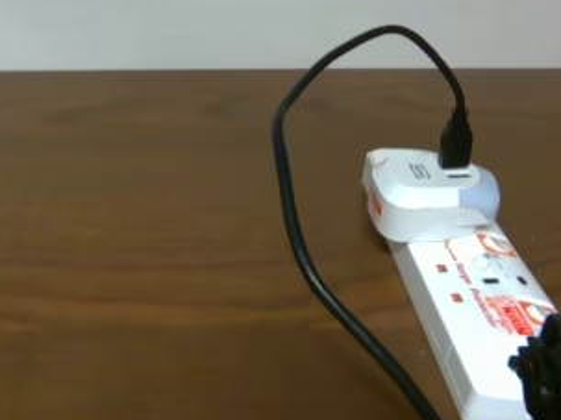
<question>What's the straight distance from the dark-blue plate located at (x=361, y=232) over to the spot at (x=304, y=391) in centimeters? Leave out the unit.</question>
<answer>Not found.</answer>
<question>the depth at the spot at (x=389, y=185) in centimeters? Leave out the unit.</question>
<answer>34.8</answer>
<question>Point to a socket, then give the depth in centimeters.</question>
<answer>(x=471, y=317), 31.2 centimetres</answer>
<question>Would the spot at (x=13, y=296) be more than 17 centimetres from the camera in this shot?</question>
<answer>Yep.</answer>
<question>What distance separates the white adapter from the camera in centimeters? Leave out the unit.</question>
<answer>34.7</answer>
